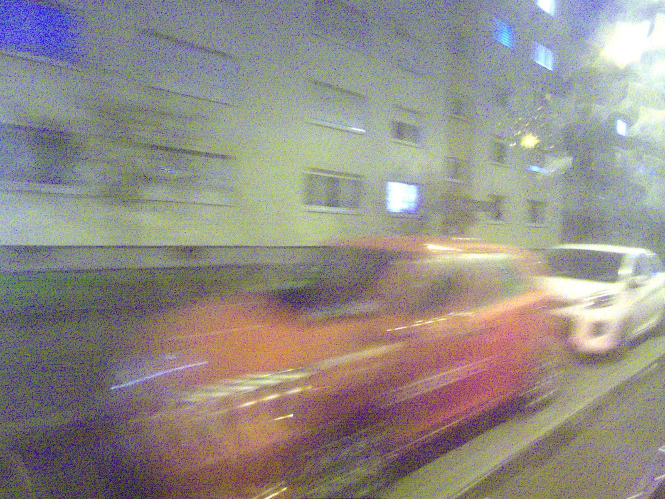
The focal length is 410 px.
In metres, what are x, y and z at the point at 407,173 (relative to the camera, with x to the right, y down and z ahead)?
(2.93, -2.86, 16.04)

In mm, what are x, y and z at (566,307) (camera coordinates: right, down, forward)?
(3078, 737, 5375)

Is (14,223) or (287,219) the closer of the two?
(14,223)

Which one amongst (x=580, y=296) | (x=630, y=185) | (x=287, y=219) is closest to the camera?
(x=580, y=296)

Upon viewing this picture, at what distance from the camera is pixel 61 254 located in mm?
9687

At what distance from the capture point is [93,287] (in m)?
7.64

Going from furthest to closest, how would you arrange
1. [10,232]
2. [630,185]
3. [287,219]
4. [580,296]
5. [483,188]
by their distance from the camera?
[630,185], [483,188], [287,219], [10,232], [580,296]

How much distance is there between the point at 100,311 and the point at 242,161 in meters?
6.61

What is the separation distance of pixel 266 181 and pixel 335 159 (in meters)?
2.73

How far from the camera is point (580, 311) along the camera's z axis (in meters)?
5.28

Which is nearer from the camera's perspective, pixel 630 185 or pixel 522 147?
pixel 522 147

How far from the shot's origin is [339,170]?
14.3 meters

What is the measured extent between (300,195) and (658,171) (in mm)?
43678

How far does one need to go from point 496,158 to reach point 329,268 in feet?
62.3

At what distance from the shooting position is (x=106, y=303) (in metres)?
6.59

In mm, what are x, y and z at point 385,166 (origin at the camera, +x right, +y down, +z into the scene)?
(2014, -2975, 15359)

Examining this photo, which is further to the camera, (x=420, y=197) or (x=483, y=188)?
(x=483, y=188)

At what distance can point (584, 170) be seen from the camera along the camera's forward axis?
3117 centimetres

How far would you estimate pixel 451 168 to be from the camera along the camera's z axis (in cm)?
1841

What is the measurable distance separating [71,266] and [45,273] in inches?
30.2

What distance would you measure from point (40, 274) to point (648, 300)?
1103cm

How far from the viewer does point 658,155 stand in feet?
131

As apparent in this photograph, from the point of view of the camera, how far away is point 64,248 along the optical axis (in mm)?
9747
